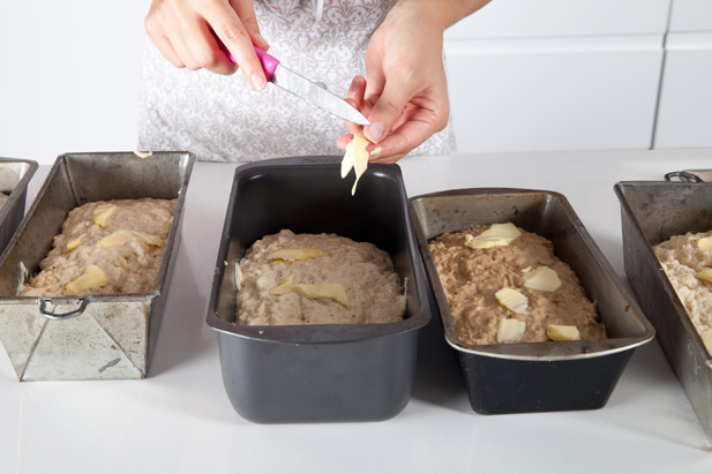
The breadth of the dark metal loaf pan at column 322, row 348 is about 6 inches.
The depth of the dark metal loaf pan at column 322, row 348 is 30 inches.
